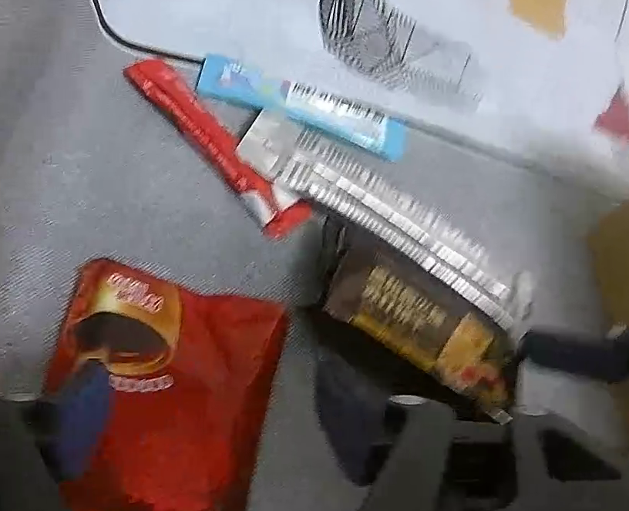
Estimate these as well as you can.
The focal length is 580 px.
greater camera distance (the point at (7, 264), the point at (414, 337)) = The point at (414, 337)
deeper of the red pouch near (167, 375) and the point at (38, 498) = The red pouch near (167, 375)
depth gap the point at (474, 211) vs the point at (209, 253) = 8.1 centimetres
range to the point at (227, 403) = 19.2 centimetres
